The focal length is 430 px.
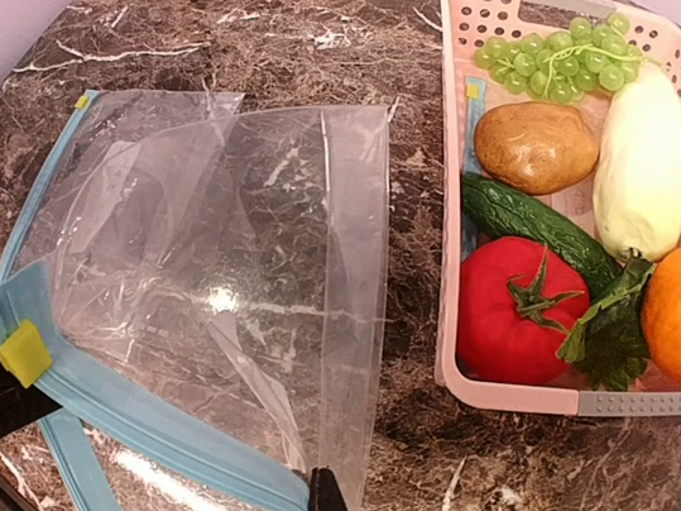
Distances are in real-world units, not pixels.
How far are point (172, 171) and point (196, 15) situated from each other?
204 mm

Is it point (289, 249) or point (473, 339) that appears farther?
point (289, 249)

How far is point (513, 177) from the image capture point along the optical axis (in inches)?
10.09

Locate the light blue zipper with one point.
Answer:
(156, 425)

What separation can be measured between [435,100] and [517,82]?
69 millimetres

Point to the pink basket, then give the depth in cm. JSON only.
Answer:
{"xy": [509, 396], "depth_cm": 16.7}

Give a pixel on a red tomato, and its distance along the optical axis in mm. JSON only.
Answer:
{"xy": [509, 318], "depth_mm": 196}

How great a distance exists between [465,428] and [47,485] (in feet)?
0.966

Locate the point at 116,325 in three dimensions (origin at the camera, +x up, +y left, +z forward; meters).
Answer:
(-0.049, 0.157, 0.274)

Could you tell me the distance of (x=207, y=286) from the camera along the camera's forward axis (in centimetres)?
28.2

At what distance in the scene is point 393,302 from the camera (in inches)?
10.66

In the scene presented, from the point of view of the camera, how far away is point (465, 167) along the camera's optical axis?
294 millimetres

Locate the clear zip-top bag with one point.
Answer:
(219, 267)

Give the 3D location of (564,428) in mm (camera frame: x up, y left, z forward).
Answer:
(-106, -143, 234)

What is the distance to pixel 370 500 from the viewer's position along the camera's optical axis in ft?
0.747

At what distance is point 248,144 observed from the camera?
1.057ft

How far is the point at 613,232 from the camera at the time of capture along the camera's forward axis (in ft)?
0.705

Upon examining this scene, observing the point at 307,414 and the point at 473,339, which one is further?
the point at 307,414

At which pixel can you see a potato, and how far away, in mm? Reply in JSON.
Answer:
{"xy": [535, 147], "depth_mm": 245}

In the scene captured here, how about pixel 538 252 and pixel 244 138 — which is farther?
pixel 244 138

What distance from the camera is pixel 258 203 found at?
303mm

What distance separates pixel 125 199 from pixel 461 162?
0.257 m

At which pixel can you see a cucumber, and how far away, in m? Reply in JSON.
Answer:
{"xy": [535, 223], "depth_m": 0.242}
